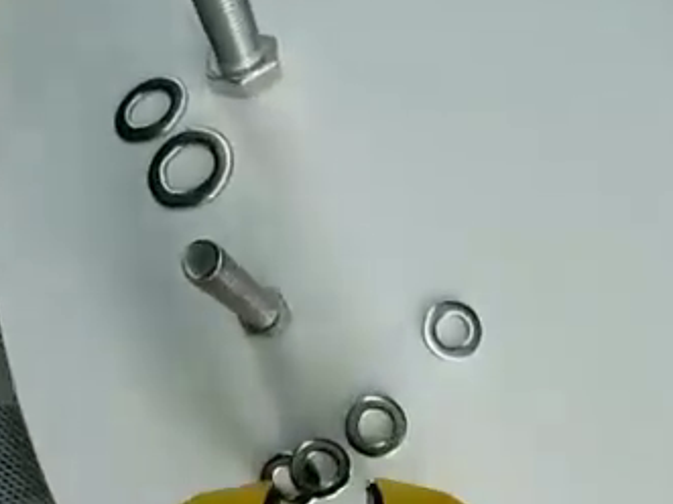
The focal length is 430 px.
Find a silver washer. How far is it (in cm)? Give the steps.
Location: (456, 352)
Edge pixels: (452, 301), (452, 358)
Size in the image = 358 - 301 = 57 px
Real size ≈ 1.9 cm
Depth = focal length · real size / size in the image = 430 · 1.9 / 57 = 14.3 cm
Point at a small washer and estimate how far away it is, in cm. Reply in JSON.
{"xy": [206, 139], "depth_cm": 16.1}
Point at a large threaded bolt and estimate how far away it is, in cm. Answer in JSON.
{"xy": [242, 64], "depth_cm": 15.2}
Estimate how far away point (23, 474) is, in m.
0.166
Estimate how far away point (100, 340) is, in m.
0.149
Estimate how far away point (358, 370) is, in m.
0.135
